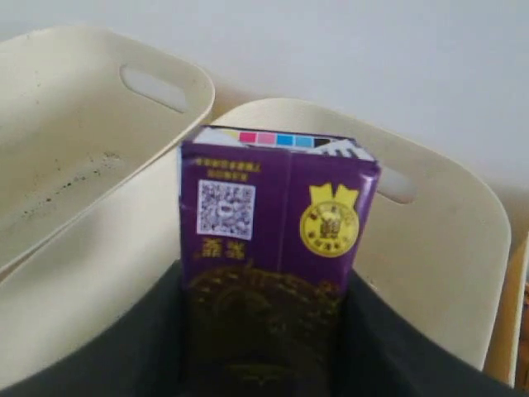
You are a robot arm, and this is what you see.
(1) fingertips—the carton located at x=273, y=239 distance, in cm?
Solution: 4.0 cm
